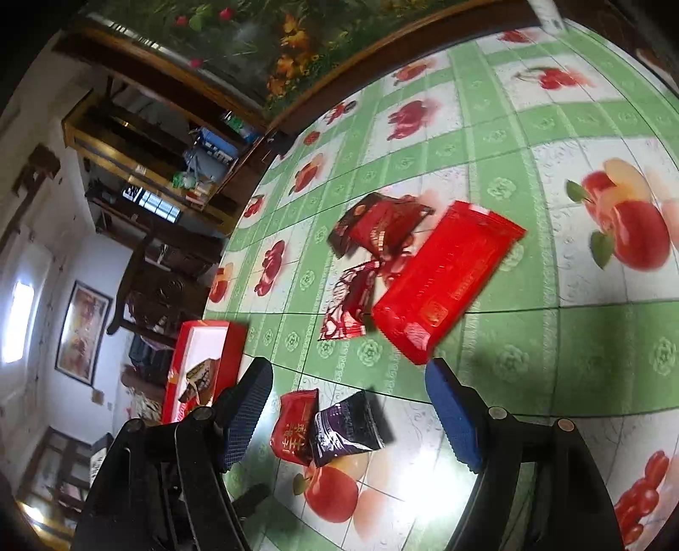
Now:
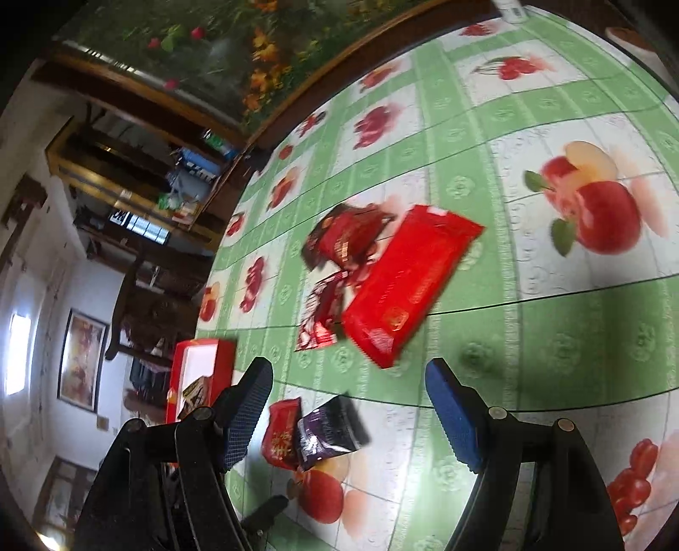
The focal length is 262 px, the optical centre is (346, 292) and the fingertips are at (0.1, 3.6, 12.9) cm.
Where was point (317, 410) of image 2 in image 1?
[339, 404]
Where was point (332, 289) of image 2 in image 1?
[364, 279]
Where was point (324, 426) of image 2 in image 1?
[346, 422]
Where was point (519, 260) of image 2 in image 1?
[559, 266]
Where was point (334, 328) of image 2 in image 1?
[363, 319]
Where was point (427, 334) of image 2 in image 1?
[464, 333]
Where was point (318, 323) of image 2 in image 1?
[346, 313]
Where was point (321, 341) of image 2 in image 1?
[348, 331]
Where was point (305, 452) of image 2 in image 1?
[322, 448]
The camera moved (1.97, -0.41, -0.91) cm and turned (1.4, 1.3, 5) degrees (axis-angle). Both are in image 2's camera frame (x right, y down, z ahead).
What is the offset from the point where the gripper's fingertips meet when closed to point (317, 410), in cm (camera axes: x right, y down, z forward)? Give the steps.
In image 1: (339, 404)
Lens distortion: too large to triangulate
Estimated depth: about 18.1 cm
Right of the camera: about -2.2 cm
Down from the camera: about 8.8 cm
From the fingertips = (right, down, depth) - fingertips = (-2.2, 8.8, 18.1) - (0.1, 3.6, 12.9) = (-2.3, 5.2, 5.2) cm
If I closed now, would that point be between the fingertips? no
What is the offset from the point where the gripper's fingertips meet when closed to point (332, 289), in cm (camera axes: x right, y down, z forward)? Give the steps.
In image 1: (364, 279)
Lens distortion: small
With the camera's turn undone = (364, 279) rotated by (-1.4, -1.3, -5) degrees = (357, 284)
Shift in x = 357 - 332 = 25 px
Pixels from centre = 357 - 346 = 11 px
Depth = (focal length * move right - pixels from centre * move ahead) / shift = (262 * 1.97 - 11 * (-0.91)) / 25 = (516.14 - (-10.01)) / 25 = 526.15 / 25 = 21.0 cm
Right of the camera = (x - centre x) * depth / focal length = (332 - 346) * 21.0 / 262 = -1.1 cm
Down from the camera = (y - centre y) * depth / focal length = (289 - 292) * 21.0 / 262 = -0.2 cm
From the fingertips = (right, down, depth) - fingertips = (-1.1, -0.2, 21.0) - (0.1, 3.6, 12.9) = (-1.2, -3.8, 8.1) cm
If I closed now, would that point be between the fingertips? no
